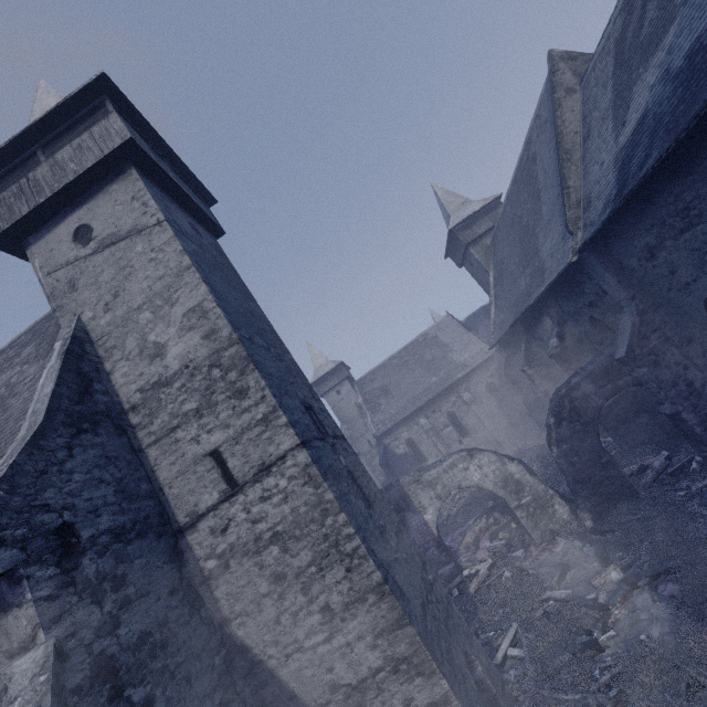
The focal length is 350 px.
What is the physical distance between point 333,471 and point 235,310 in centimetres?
389

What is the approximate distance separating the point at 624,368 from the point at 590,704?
8940mm

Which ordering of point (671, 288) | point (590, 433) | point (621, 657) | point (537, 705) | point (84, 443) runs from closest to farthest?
1. point (84, 443)
2. point (621, 657)
3. point (537, 705)
4. point (671, 288)
5. point (590, 433)

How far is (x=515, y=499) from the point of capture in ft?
41.3

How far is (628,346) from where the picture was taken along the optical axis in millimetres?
10398

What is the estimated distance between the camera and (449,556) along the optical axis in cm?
1301

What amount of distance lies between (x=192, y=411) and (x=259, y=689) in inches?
173

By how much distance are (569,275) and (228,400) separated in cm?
1220

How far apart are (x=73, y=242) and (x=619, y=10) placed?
50.0 ft

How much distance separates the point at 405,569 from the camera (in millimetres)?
6520

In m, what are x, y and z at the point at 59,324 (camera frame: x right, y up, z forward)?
(-6.05, 0.60, 7.26)

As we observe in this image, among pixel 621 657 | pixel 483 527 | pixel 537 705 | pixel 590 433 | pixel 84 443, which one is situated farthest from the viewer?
pixel 483 527

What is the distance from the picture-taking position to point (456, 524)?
62.9 ft

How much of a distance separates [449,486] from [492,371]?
2042 centimetres

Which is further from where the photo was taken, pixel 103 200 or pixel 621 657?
pixel 103 200

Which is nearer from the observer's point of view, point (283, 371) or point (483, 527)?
point (283, 371)

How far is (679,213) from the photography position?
811cm

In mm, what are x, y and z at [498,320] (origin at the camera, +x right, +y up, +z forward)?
(9265, 2079, 22547)

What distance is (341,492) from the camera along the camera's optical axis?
20.1 feet

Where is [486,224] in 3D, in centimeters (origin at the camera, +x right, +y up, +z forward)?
(930, 899, 2470)

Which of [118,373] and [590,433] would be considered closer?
[118,373]

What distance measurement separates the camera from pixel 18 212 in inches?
294

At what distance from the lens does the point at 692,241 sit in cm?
827
